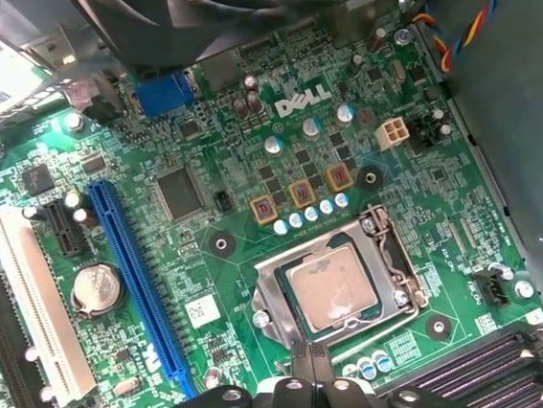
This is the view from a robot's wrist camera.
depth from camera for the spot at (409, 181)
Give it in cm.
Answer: Maybe 17.6 centimeters.
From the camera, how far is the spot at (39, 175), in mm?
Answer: I'd say 176 millimeters.
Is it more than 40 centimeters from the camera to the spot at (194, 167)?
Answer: No
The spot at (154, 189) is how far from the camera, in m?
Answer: 0.176 meters.
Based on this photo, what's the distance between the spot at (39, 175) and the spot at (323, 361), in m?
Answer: About 0.149 meters apart.
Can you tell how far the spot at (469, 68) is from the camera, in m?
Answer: Estimated at 0.170 meters.
